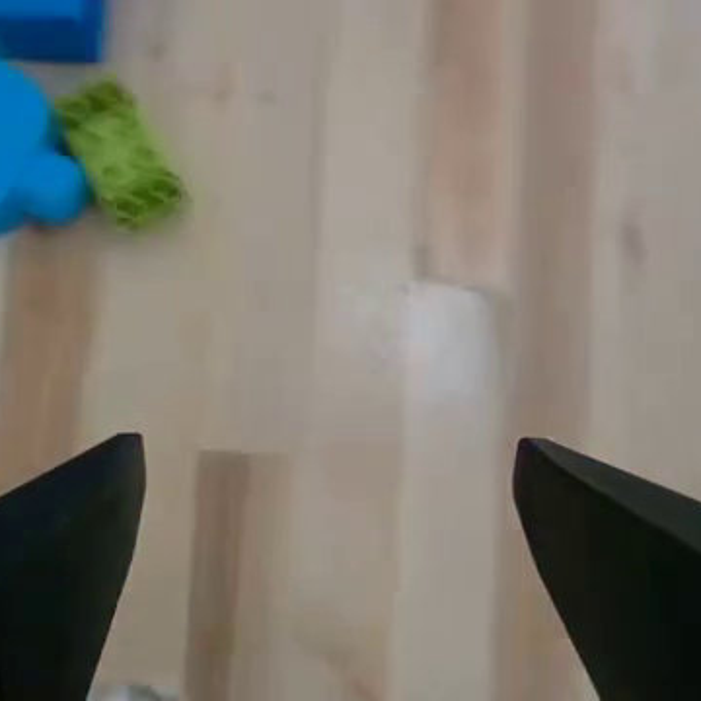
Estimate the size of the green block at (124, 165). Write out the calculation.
True size: about 6.3 cm
Endpoints: (84, 89), (155, 221)
Size in pixels = sqrt((155 - 84)^2 + (221 - 89)^2) = 150 px
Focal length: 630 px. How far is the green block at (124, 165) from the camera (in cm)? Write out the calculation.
Depth = focal length * true size / size in pixels = 630 * 6.3 / 150 = 26.5 cm
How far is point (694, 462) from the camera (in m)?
0.285
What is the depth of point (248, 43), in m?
0.288
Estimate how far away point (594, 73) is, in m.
0.297
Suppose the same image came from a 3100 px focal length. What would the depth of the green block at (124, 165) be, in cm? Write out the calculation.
Depth = focal length * true size / size in pixels = 3100 * 6.3 / 150 = 130.2 cm
